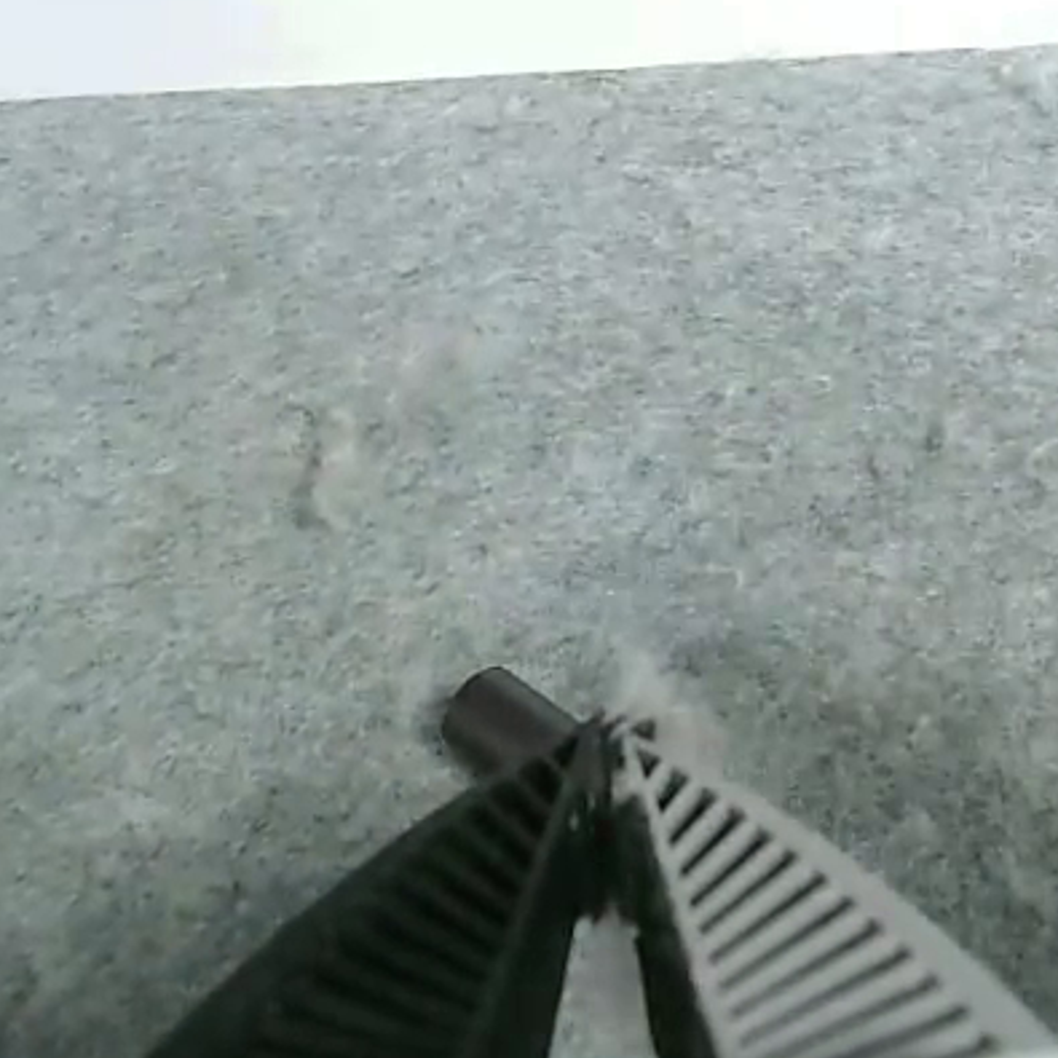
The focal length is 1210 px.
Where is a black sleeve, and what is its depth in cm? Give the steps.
Position in the image: (504, 716)
Edge pixels: (464, 766), (537, 692)
Span in the image = sqrt((537 - 464)**2 + (766 - 692)**2) = 104 px
Actual span ~ 1.9 cm
Distance = focal length * actual span / span in the image = 1210 * 1.9 / 104 = 22.1 cm
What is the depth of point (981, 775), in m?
0.218
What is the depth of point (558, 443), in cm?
28.5
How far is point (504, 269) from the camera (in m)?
0.335
